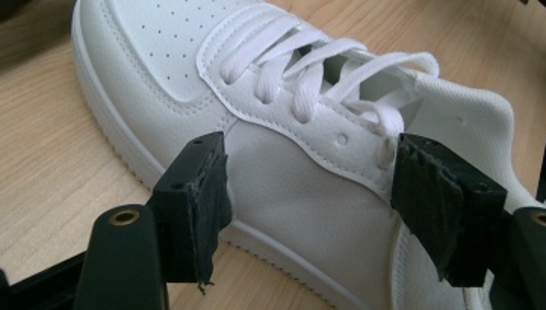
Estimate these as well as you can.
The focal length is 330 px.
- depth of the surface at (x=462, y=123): 126mm.
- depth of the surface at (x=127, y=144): 150mm.
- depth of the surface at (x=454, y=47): 313mm.
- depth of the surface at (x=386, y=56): 124mm.
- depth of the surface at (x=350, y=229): 127mm.
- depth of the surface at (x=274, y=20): 140mm.
